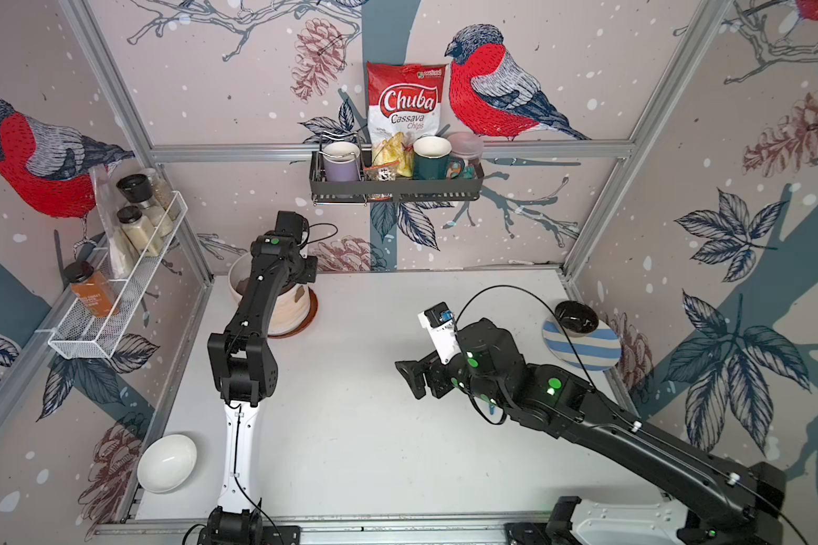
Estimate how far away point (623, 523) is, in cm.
55.3
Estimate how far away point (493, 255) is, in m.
1.27
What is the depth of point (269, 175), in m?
1.04
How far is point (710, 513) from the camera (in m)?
0.41
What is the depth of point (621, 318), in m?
1.03
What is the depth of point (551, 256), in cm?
126.3
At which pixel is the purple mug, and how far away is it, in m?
(341, 160), 0.814 m
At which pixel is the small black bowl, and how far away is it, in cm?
(577, 316), 106.9 cm
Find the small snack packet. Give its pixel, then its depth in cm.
(386, 173), 86.0 cm
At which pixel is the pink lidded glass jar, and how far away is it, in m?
(467, 147), 0.861 m
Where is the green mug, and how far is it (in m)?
(432, 155), 0.811 m
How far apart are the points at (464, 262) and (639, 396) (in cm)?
60.6
